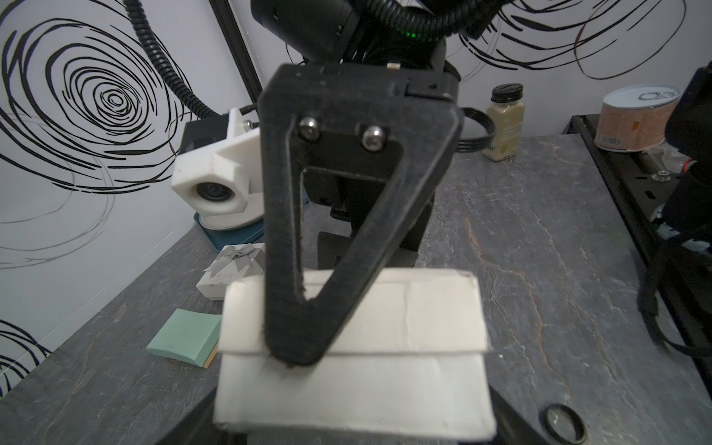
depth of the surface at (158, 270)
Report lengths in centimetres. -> It's roughly 45.3 cm from the lens.
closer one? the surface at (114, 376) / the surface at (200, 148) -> The surface at (200, 148) is closer.
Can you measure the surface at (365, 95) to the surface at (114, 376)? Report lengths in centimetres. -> 43.8 cm or so.
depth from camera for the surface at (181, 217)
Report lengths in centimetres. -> It's roughly 54.8 cm from the lens.
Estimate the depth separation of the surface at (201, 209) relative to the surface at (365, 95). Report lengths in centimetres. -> It's 6.9 cm deeper.
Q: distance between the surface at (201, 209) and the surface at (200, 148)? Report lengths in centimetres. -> Roughly 3.3 cm in a straight line.
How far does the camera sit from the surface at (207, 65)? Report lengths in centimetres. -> Close to 57.8 cm.
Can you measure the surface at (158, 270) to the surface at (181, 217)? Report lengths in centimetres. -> Around 13.5 cm, point to point.
